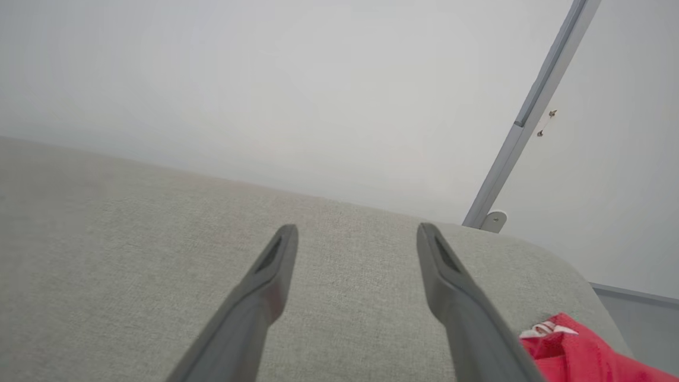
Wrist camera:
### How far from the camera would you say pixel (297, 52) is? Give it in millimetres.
The camera is 427 millimetres from pixel (297, 52).

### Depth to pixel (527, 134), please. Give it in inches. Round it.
It's about 19 inches away.

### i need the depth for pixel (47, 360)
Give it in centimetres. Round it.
Close to 22 centimetres.

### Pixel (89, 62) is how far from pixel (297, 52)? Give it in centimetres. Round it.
It comes to 35 centimetres.

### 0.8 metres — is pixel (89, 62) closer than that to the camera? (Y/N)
Y

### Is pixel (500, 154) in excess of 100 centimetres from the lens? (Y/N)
N

